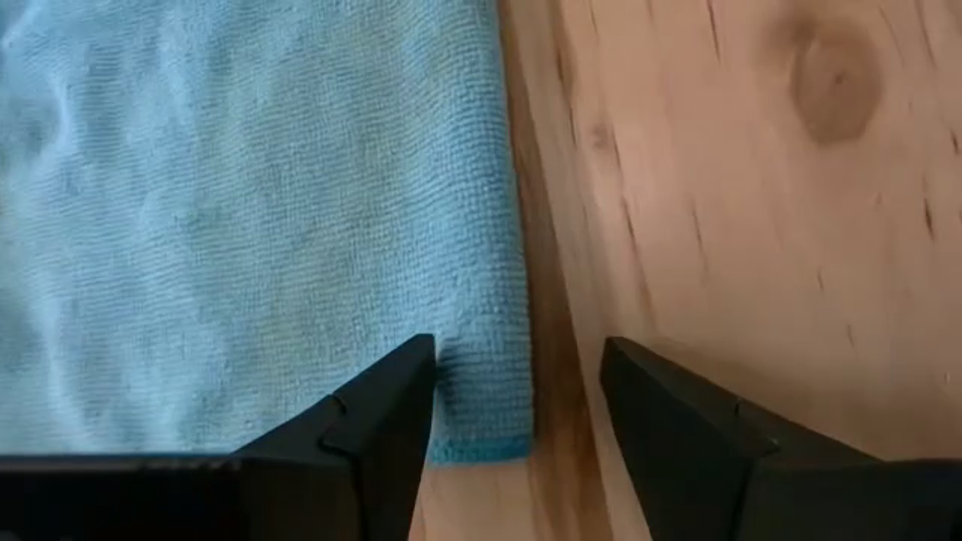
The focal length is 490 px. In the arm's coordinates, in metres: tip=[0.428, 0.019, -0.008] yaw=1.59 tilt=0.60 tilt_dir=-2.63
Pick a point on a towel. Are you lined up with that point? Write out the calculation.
Towel: pixel (227, 196)
Going straight down, the gripper lands at: (529, 359)
Offset right in the image ≈ -0.086 m
Offset up in the image ≈ 0.046 m
Image right, in the arm's axes = (cos(yaw), sin(yaw)) = (cos(1.59), sin(1.59)) = (-0.019, 1.000)
Image up, in the arm's axes = (-sin(yaw), cos(yaw)) = (-1.000, -0.019)
Move = offset right · image right + offset up · image up = -0.086 · (-0.019, 1.000) + 0.046 · (-1.000, -0.019) = (-0.044, -0.087) m
Target = tip + move = (0.428, 0.019) + (-0.044, -0.087) = (0.384, -0.068) m
Length of the move = √((-0.044)² + (-0.087)²) = 0.097 m
Lined up (within 0.02 m)? 0.097 ≥ 0.02, so no
